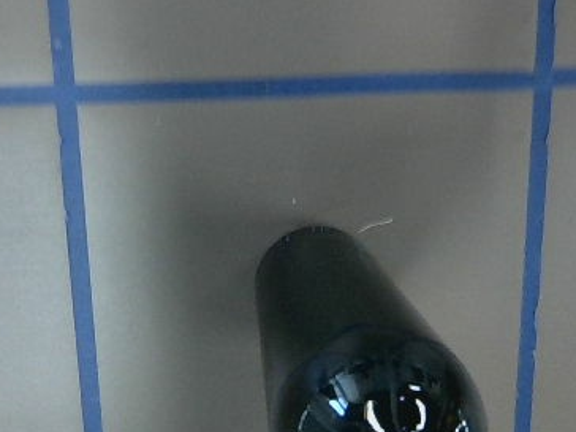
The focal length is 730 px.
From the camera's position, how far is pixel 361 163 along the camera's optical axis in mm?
378

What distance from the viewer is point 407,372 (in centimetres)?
21.9

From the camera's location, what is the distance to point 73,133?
362 mm

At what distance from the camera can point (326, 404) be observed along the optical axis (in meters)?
0.218

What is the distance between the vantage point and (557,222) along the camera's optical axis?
39.5 cm

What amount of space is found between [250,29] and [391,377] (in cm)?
20.4

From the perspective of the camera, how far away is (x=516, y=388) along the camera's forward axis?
41.4 cm

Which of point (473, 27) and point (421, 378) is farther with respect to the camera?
point (473, 27)

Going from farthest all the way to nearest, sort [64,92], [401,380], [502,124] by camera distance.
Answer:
[502,124] > [64,92] > [401,380]

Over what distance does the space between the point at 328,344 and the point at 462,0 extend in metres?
0.210

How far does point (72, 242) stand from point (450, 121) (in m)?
0.204

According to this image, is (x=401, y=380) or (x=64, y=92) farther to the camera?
(x=64, y=92)

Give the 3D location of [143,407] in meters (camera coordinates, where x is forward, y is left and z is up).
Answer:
(0.397, 0.078, -0.104)

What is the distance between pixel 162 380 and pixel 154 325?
3.2 centimetres

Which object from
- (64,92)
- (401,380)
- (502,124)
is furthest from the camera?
(502,124)

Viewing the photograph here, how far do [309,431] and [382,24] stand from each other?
21.9 centimetres

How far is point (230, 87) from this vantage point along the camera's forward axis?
364 millimetres

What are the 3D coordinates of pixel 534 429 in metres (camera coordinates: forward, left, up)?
(0.422, -0.141, -0.123)

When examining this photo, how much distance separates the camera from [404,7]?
362 mm

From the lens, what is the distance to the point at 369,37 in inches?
14.34

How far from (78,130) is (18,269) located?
79 millimetres

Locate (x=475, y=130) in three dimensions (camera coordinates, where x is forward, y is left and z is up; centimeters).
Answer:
(38.0, -9.7, 4.4)
